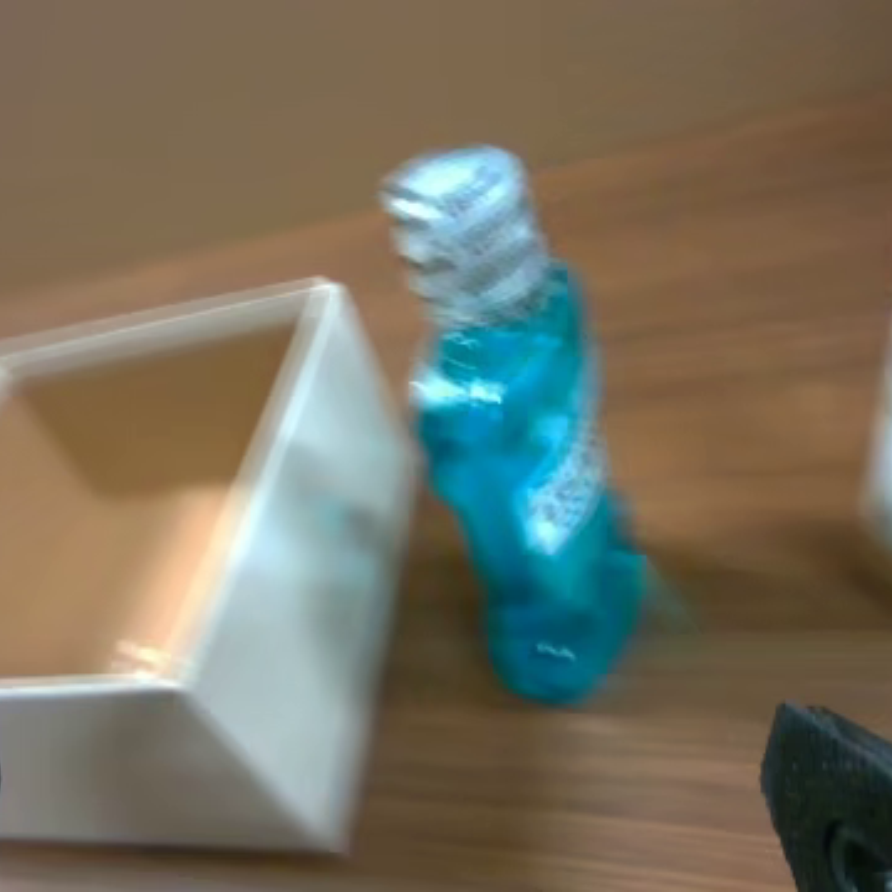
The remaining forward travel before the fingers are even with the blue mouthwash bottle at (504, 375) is 121 mm.
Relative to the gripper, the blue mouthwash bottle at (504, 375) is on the right.
